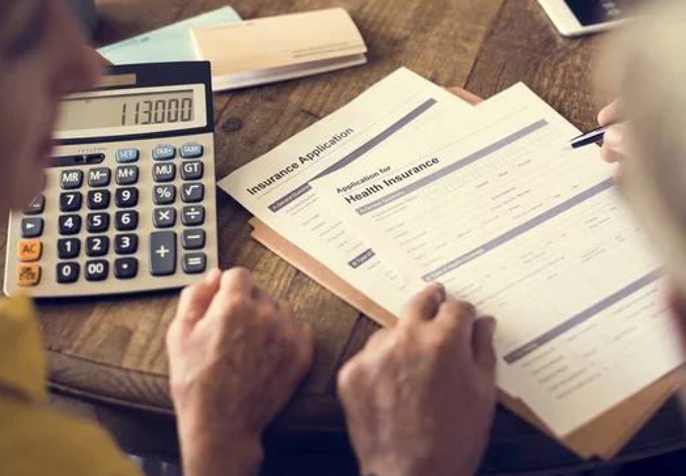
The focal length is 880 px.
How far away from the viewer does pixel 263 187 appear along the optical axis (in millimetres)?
760

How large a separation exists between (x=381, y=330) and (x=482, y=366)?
0.08m

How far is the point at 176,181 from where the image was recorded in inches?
29.3

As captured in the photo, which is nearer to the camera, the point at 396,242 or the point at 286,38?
the point at 396,242

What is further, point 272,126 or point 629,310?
point 272,126

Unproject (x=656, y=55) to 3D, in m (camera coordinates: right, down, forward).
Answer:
(0.14, -0.08, 0.39)

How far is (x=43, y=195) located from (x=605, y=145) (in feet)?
1.56

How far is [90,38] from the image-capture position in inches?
35.7

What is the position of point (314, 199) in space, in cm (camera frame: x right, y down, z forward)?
(-2, -3, 75)

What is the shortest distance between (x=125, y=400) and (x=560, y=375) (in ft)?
1.02

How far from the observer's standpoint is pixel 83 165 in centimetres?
75

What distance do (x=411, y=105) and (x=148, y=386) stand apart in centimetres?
36

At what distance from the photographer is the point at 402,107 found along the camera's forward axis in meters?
0.83

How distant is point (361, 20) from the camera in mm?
924

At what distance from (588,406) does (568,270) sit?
0.12 m

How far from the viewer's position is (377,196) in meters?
0.75

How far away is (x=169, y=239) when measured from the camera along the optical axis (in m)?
0.70

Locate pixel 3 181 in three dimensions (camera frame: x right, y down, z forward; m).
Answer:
(-0.18, -0.03, 0.46)

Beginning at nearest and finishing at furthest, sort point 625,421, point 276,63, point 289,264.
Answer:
point 625,421 → point 289,264 → point 276,63

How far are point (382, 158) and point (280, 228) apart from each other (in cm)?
12

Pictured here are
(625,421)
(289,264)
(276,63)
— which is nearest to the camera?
(625,421)

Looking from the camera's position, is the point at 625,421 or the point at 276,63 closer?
the point at 625,421

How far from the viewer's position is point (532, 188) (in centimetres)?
75
